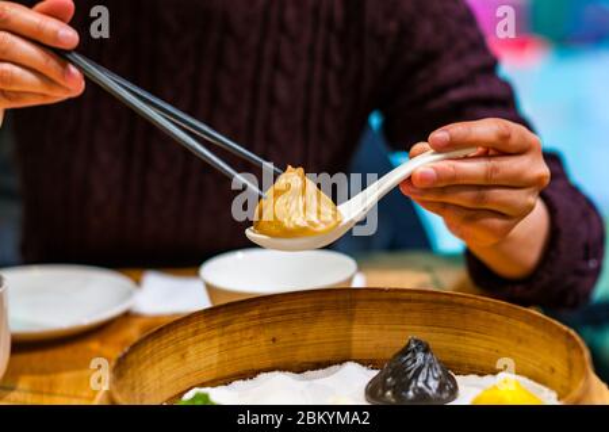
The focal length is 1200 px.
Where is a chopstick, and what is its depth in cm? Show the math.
Pixel: (157, 118)
Edge pixels: (54, 50), (263, 194)
Apparent size = sqrt((263 - 54)^2 + (194 - 50)^2) = 254 px
Real size: about 14.7 cm
Depth = focal length * real size / apparent size = 1200 * 14.7 / 254 = 69.4 cm
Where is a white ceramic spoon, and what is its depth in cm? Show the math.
Pixel: (356, 206)
Edge pixels: (264, 247), (475, 149)
Apparent size = sqrt((475 - 264)^2 + (247 - 149)^2) = 233 px
Real size: about 12.7 cm
Depth = focal length * real size / apparent size = 1200 * 12.7 / 233 = 65.4 cm
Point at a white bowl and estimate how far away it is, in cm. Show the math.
Pixel: (274, 272)
Edge pixels: (202, 278), (356, 267)
Apparent size = sqrt((356 - 202)^2 + (278 - 267)^2) = 154 px
Real size: about 11.3 cm
Depth = focal length * real size / apparent size = 1200 * 11.3 / 154 = 88.1 cm
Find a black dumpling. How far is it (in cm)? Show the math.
Pixel: (413, 378)
Edge pixels: (368, 383), (452, 375)
Apparent size = sqrt((452 - 368)^2 + (383 - 375)^2) = 84 px
Real size: about 4.2 cm
Depth = focal length * real size / apparent size = 1200 * 4.2 / 84 = 60.0 cm
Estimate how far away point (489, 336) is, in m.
0.617
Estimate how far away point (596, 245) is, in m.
0.953
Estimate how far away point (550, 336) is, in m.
0.592
